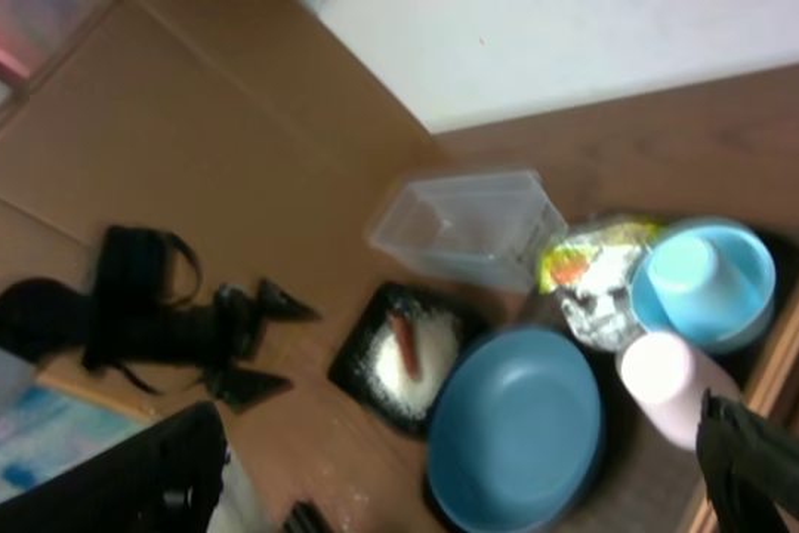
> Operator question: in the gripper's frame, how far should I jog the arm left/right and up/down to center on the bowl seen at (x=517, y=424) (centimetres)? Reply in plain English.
Shift 6.8 centimeters to the right and 29.8 centimeters down.
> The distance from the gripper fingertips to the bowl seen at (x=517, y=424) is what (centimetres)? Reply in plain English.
About 44.7 centimeters.
